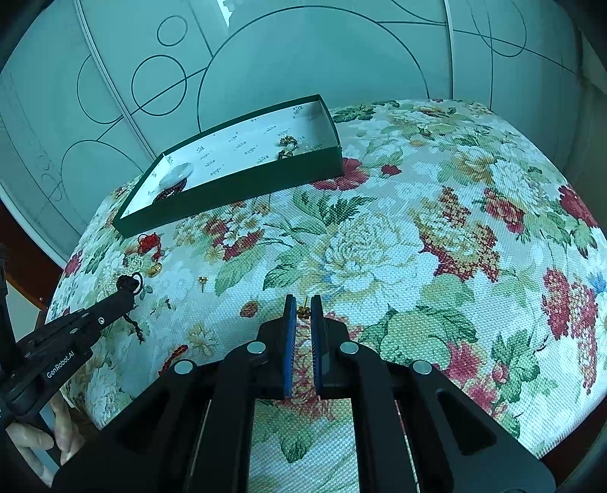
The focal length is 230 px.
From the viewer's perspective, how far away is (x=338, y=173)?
226 mm

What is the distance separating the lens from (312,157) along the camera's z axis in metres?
0.210

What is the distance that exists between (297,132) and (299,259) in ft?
0.756

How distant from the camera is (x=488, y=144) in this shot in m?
0.212

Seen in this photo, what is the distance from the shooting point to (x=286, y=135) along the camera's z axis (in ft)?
1.065

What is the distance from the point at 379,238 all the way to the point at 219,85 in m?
0.430

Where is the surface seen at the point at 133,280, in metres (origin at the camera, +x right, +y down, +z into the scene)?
(-0.145, 0.030, 0.159)

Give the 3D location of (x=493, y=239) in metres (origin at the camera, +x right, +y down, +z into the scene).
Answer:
(0.150, -0.004, 0.140)

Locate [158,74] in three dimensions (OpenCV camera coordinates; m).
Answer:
(-0.305, -0.356, 0.320)

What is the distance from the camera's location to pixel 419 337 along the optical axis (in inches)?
4.66

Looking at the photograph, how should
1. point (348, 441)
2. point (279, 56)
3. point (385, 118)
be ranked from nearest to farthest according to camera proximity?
point (348, 441)
point (385, 118)
point (279, 56)

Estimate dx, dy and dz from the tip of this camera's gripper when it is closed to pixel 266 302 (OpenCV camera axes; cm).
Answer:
(-2.7, 0.4, 3.2)

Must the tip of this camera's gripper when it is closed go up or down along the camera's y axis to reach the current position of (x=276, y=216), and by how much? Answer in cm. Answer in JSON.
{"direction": "up", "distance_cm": 6.3}

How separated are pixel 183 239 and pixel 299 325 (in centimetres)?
17.0

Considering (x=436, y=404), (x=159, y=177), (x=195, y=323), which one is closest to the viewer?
(x=436, y=404)

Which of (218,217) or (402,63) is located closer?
(218,217)

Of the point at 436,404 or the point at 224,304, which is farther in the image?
the point at 224,304

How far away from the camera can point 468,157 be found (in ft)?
0.671

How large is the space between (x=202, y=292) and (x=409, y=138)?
284 millimetres

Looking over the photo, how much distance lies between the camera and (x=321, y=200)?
214mm

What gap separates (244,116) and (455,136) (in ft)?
1.105

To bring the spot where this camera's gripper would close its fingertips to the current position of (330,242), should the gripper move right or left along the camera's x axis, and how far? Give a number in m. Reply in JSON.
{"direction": "right", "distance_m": 0.020}

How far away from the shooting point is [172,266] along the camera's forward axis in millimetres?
214

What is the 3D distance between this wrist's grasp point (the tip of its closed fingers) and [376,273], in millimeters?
56

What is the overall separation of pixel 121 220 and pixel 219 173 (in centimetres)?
16.0

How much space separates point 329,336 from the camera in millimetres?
88

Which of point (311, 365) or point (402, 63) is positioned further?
point (402, 63)
